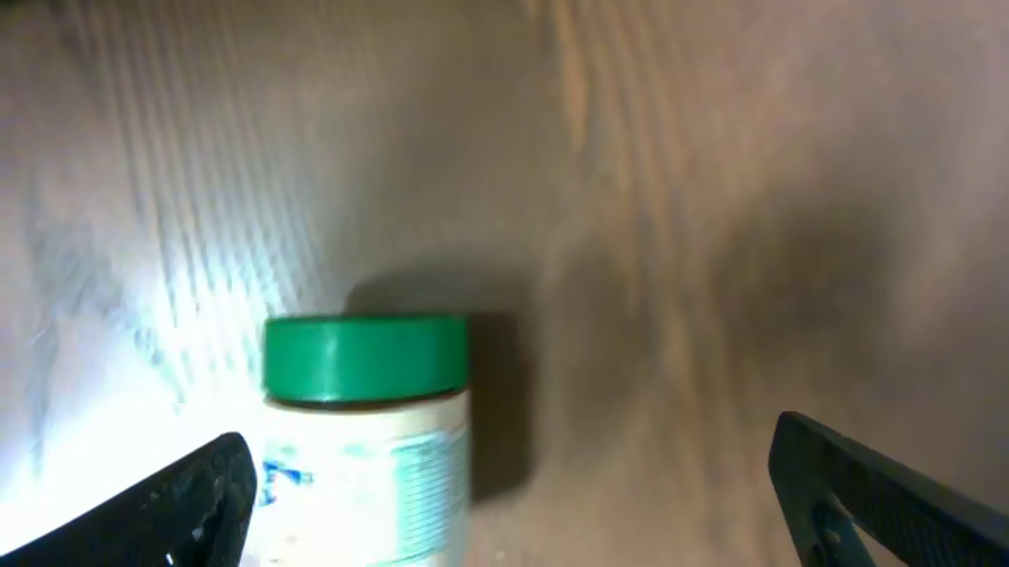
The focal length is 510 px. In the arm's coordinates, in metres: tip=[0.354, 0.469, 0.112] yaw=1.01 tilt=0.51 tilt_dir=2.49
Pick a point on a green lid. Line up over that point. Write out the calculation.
Green lid: at (341, 359)
Where the gripper would land: (487, 388)
Error right in the picture ≈ -0.043 m
Error up in the picture ≈ 0.016 m
Picture right, in the arm's axes = (cos(yaw), sin(yaw)) = (cos(1.01), sin(1.01)) = (0.532, 0.847)
Picture up, in the arm's axes = (-sin(yaw), cos(yaw)) = (-0.847, 0.532)
Move = error right × picture right + error up × picture up = -0.043 × (0.532, 0.847) + 0.016 × (-0.847, 0.532) = (-0.036, -0.028) m
Goal = tip + move = (0.354, 0.469) + (-0.036, -0.028) = (0.318, 0.441) m
Length of the move = √((-0.036)² + (-0.028)²) = 0.046 m
Lined up before moving (within 0.02 m)? 0.046 ≥ 0.02, so no
